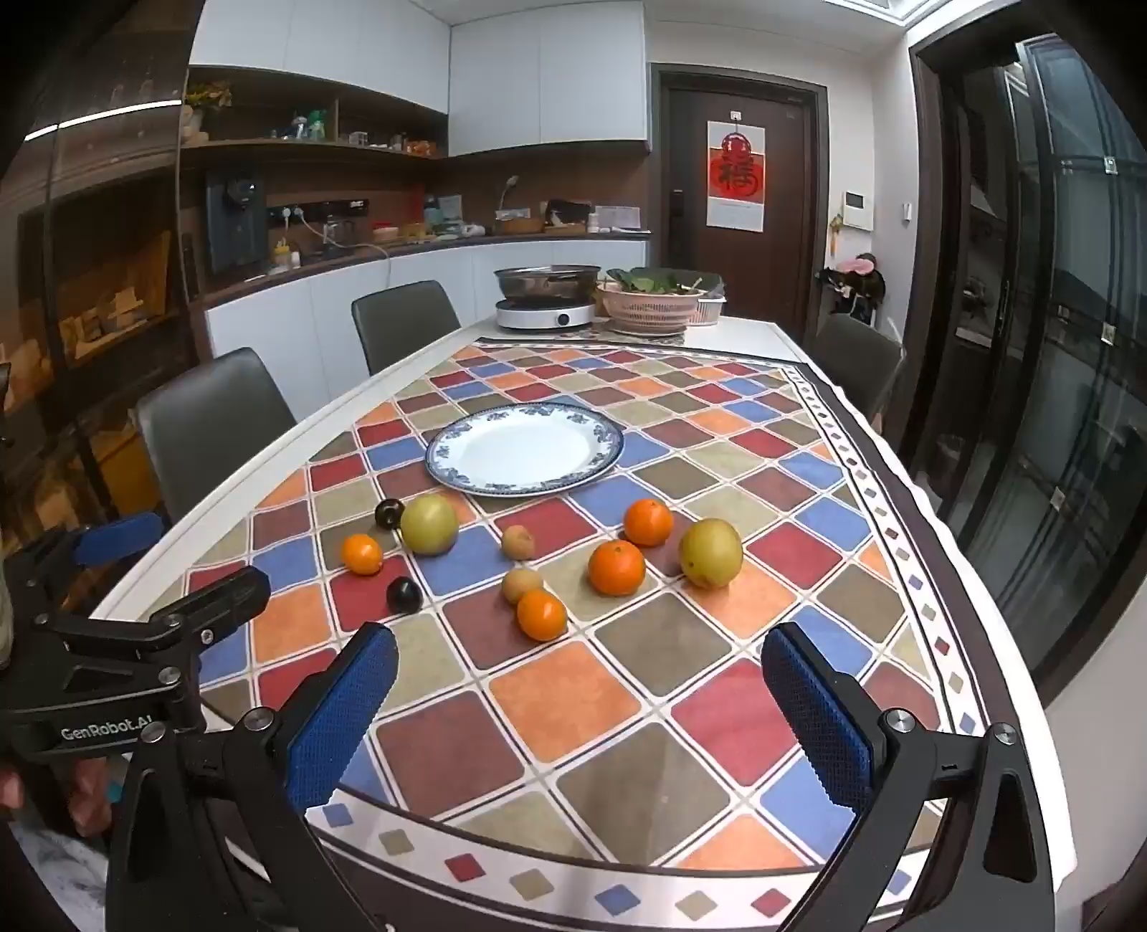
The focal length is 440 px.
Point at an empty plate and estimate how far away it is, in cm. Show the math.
Position in the image: (527, 447)
Edges: (424, 463), (624, 438)
Size in the image = √((624 - 424)² + (463 - 438)²) = 202 px
True size ≈ 22.0 cm
Depth = focal length · true size / size in the image = 440 · 22.0 / 202 = 47.9 cm
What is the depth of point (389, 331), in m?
1.016
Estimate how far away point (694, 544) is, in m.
0.300
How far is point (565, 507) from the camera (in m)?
0.403
